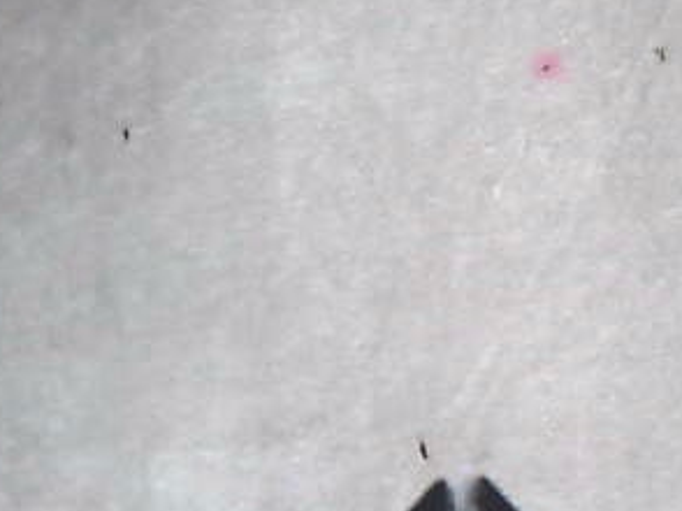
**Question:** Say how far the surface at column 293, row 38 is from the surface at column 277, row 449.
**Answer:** 14.5 centimeters.

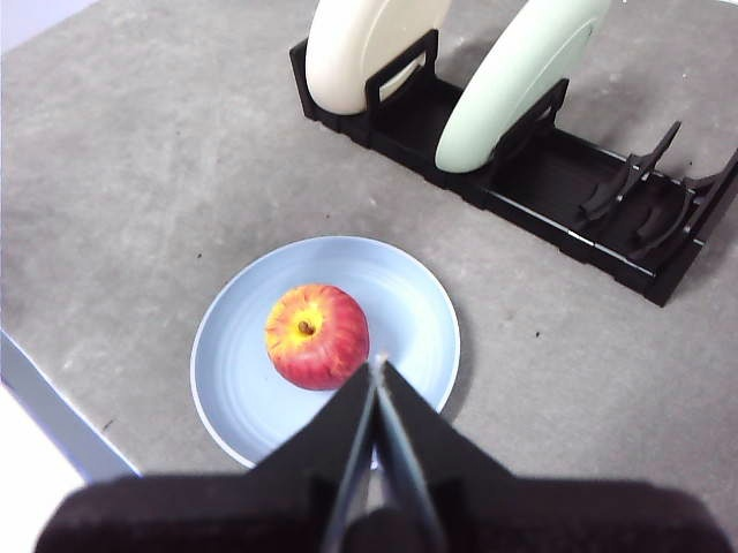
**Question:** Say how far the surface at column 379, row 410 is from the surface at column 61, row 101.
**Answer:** 67.2 centimeters.

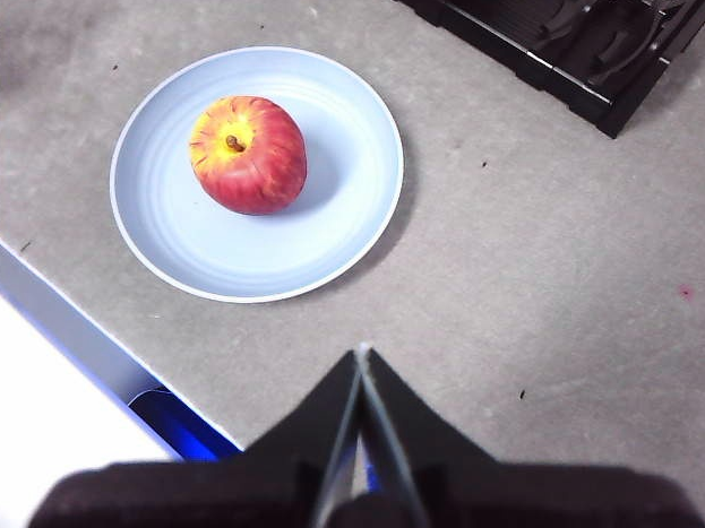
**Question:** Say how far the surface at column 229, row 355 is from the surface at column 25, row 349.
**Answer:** 13.6 centimeters.

